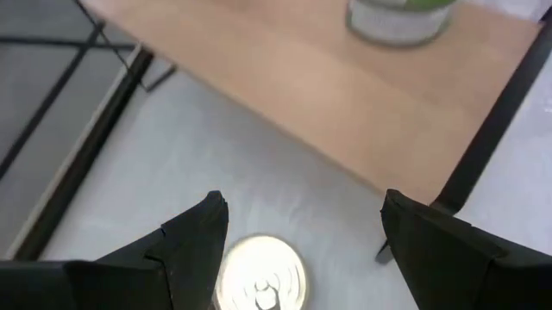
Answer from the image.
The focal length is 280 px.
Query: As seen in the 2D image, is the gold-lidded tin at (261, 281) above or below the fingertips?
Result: Below
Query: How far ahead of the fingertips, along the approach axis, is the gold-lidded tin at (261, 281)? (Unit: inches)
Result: Approx. 3.9 in
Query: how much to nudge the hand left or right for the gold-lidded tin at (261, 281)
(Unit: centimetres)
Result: Left by 2.5 cm
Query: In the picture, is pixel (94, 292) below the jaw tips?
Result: Yes
